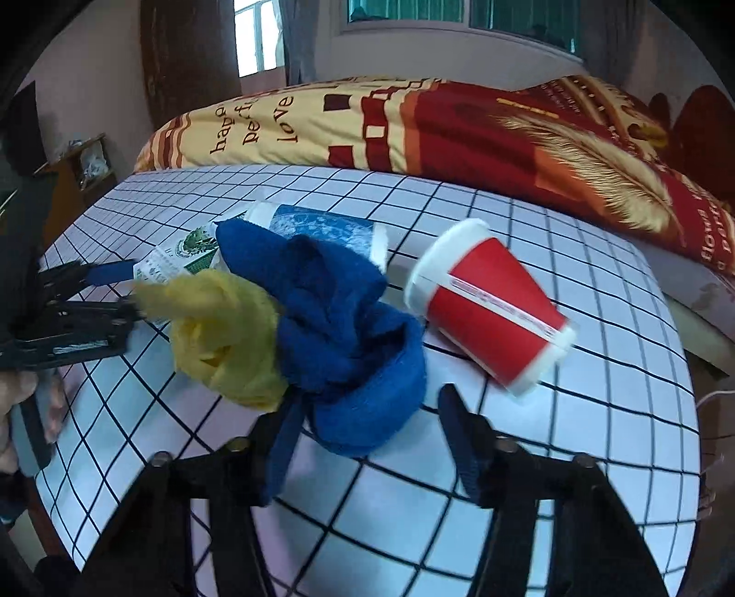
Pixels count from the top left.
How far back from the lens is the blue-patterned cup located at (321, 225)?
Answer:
The blue-patterned cup located at (321, 225) appears at a camera distance of 152 millimetres.
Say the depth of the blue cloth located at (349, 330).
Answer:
The distance between the lens and the blue cloth located at (349, 330) is 92 millimetres.
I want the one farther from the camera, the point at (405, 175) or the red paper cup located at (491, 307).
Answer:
Comparing the red paper cup located at (491, 307) and the point at (405, 175), the more distant object is the point at (405, 175).
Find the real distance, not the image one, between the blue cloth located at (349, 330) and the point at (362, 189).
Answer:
The real-world distance between the blue cloth located at (349, 330) and the point at (362, 189) is approximately 265 millimetres.
